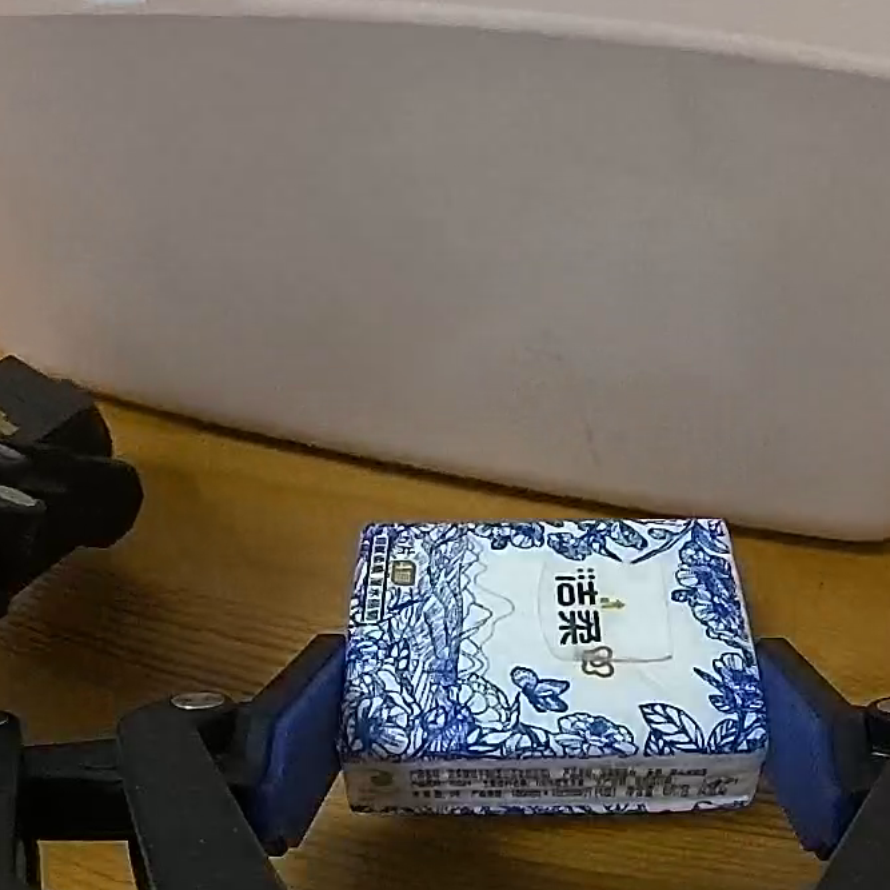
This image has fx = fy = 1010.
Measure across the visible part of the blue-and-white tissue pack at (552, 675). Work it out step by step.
Physical size ≈ 4.2 cm
Edge pixels: (551, 520), (553, 814)
Size in pixels = sqrt((553 - 551)^2 + (814 - 520)^2) = 294 px
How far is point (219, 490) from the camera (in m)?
0.235
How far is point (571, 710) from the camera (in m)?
0.124
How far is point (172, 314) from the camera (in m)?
0.202
